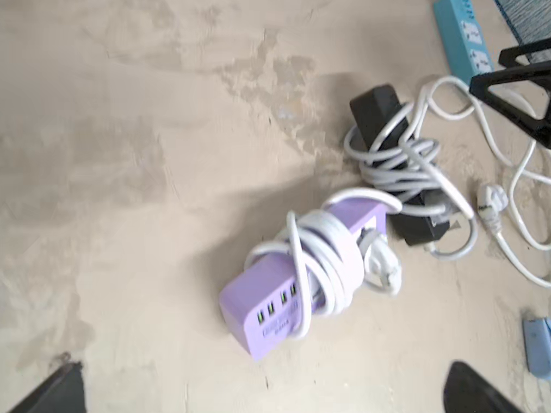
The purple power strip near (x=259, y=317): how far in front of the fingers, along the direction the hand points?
121 mm
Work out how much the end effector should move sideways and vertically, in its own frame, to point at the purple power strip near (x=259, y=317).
left by 5 mm and down by 111 mm
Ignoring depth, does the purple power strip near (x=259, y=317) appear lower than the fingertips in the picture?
no
